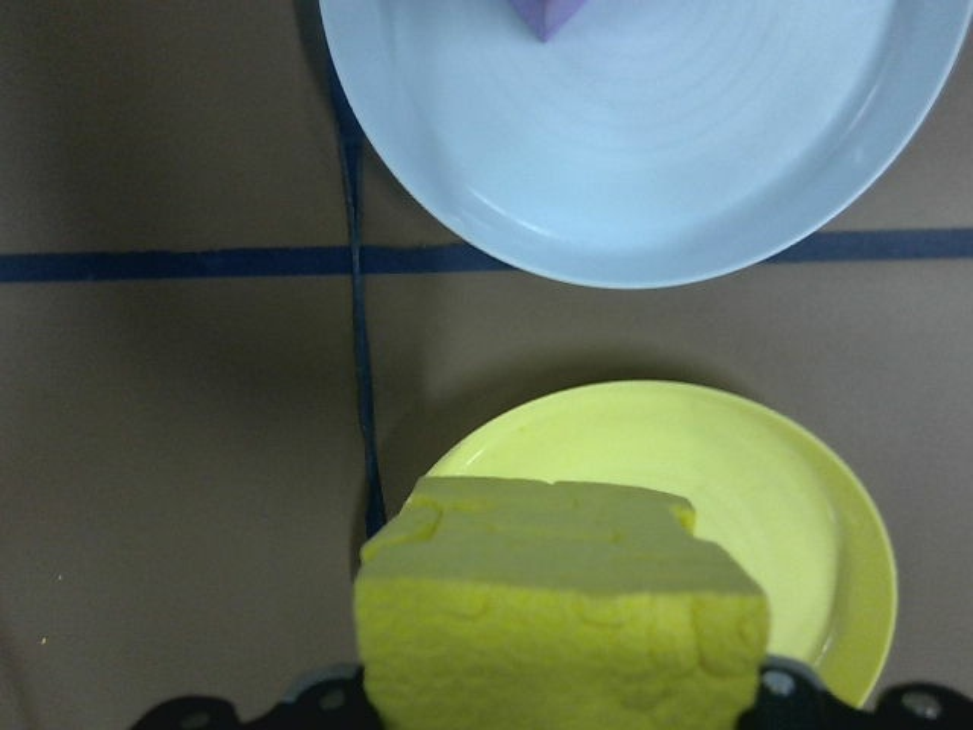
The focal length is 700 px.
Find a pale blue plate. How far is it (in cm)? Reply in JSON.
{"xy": [637, 151], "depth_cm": 22.9}
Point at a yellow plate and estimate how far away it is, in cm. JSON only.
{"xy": [759, 504], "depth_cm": 26.3}
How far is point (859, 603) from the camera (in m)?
0.267
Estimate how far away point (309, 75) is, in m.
0.232
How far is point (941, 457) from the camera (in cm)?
26.1
